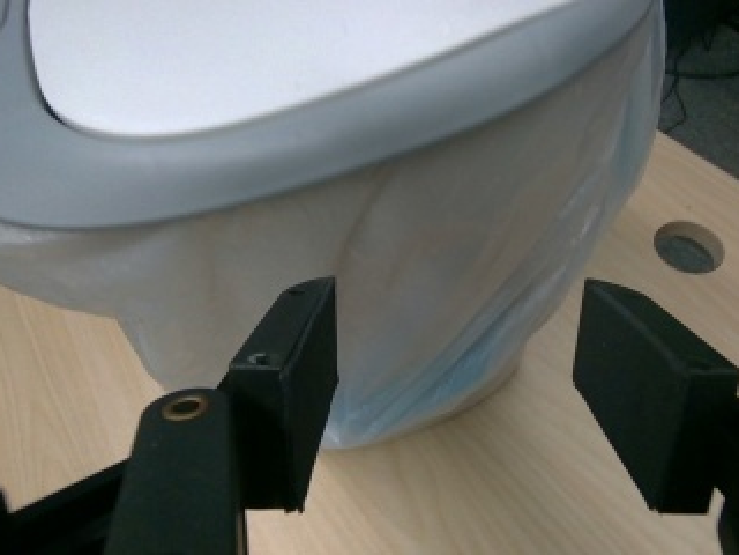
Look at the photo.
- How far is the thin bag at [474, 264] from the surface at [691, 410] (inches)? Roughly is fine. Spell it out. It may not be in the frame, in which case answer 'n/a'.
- four inches
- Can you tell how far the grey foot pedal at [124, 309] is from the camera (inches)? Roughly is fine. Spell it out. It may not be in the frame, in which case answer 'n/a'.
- n/a
